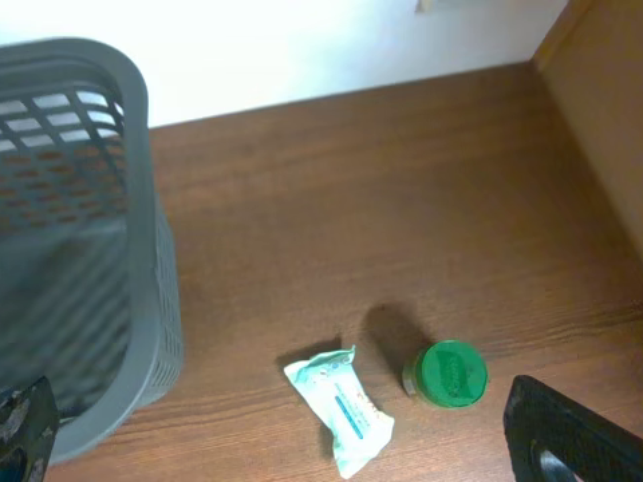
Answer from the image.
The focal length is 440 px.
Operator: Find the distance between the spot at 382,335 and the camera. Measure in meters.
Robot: 0.536
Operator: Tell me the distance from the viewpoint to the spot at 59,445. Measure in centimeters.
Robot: 22.5
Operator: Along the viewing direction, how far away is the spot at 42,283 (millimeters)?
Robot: 502
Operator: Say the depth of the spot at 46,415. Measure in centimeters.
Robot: 8.6
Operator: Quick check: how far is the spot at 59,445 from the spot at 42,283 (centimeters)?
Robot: 34.6
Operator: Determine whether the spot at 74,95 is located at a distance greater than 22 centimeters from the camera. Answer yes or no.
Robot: yes
